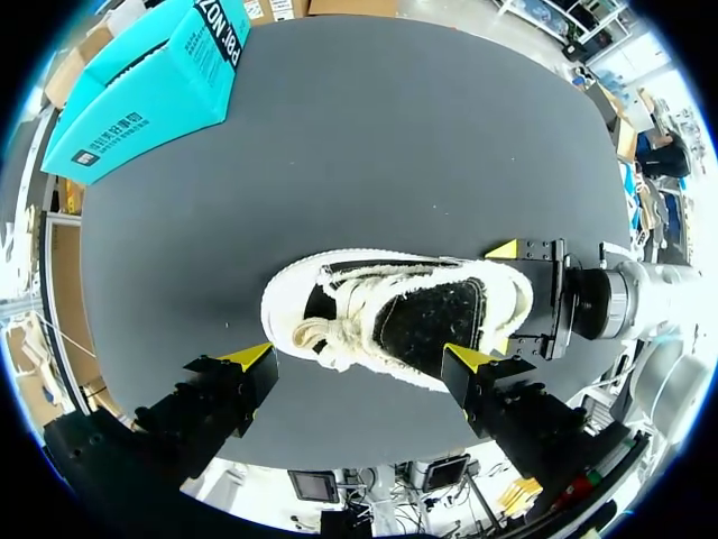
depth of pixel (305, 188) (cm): 23
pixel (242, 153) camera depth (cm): 22
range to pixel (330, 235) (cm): 23
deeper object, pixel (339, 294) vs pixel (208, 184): pixel (208, 184)
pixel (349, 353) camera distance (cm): 15
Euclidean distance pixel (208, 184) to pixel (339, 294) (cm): 20
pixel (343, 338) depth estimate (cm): 15
